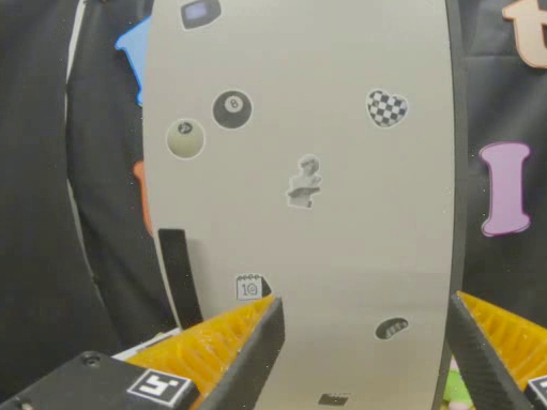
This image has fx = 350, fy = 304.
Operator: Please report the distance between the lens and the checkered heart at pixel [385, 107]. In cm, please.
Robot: Approximately 36.6 cm.
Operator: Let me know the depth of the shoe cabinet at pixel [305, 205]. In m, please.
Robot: Approximately 0.390 m.
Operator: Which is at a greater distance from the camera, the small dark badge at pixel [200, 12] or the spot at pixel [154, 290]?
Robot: The spot at pixel [154, 290].
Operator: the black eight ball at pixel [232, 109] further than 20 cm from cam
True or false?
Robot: True.
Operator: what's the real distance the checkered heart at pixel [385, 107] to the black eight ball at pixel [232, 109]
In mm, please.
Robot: Approximately 171 mm.
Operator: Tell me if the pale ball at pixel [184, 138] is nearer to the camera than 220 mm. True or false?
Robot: False.
